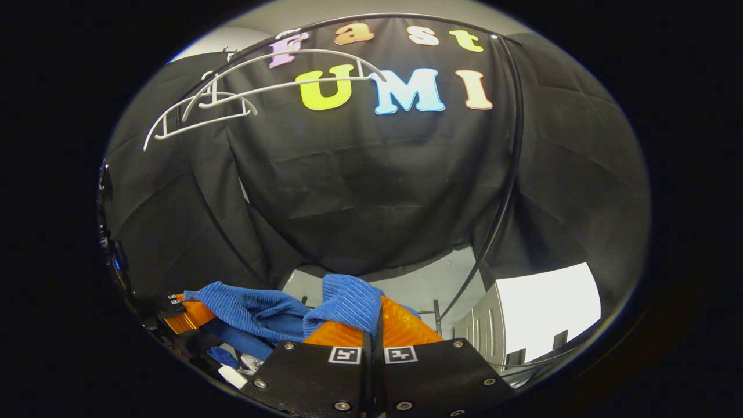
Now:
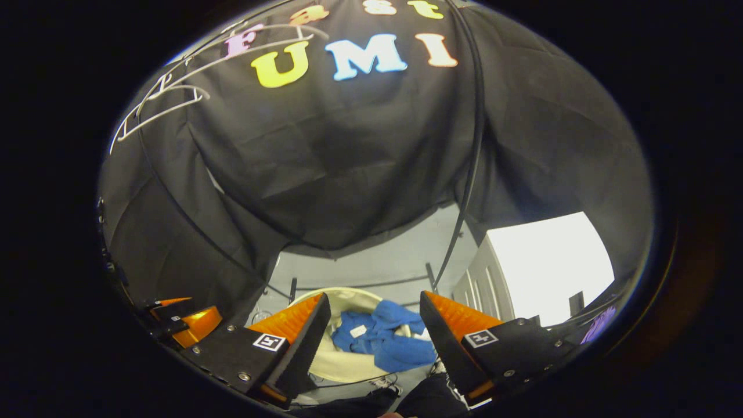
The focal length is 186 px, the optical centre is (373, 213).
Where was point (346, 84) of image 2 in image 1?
[386, 119]
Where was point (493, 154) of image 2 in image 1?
[513, 203]
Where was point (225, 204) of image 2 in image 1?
[251, 216]
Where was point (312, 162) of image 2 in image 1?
[343, 193]
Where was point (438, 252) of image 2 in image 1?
[448, 291]
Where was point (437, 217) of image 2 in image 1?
[452, 258]
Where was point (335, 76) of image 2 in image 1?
[376, 110]
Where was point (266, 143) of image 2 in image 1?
[301, 166]
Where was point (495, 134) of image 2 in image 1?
[517, 183]
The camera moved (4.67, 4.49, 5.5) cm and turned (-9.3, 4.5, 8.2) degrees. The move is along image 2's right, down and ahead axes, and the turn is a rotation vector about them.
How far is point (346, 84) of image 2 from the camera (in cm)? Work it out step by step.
In image 1: (386, 119)
Lens distortion: too large to triangulate
Depth by eye ≈ 63.8 cm
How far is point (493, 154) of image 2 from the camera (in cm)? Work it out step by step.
In image 1: (513, 203)
Lens distortion: too large to triangulate
Depth by eye ≈ 80.0 cm
